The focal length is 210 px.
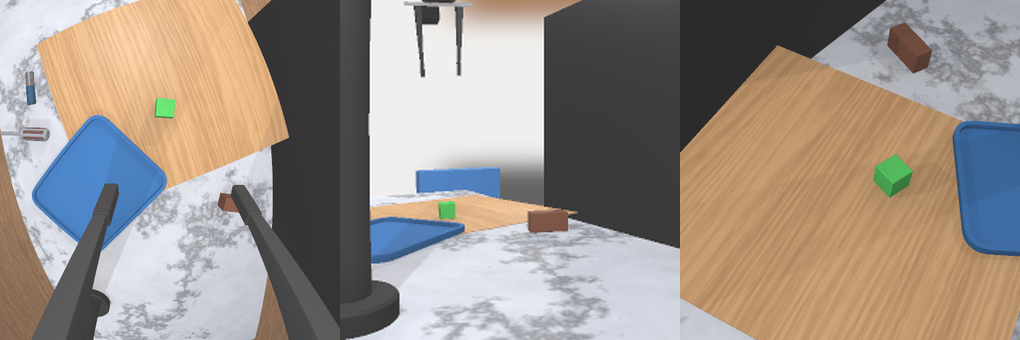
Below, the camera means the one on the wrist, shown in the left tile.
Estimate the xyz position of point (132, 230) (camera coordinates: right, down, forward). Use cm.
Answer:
(-7.4, 12.2, 40.2)

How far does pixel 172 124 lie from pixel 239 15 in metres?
0.287

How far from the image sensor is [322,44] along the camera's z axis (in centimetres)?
42.3

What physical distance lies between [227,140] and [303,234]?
62.4 cm

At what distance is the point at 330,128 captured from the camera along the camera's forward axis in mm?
501

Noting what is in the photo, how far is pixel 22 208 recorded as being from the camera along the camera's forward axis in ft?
1.195

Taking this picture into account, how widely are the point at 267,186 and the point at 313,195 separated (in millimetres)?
378

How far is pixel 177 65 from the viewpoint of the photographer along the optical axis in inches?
13.84

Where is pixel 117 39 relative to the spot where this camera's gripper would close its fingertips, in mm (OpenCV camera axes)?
(-97, -253, 222)

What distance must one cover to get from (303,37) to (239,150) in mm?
503

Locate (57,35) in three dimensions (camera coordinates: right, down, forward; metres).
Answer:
(-0.217, -0.267, 0.308)

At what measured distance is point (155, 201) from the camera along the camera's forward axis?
39.6cm

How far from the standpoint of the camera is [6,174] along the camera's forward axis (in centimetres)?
113.6

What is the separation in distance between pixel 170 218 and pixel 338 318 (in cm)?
75.4

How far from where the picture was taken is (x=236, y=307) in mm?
487

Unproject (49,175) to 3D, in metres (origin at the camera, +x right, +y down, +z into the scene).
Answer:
(-0.233, 0.010, 0.356)

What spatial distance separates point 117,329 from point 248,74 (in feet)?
2.336

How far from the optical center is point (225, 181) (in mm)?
406

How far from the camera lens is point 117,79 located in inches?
13.52
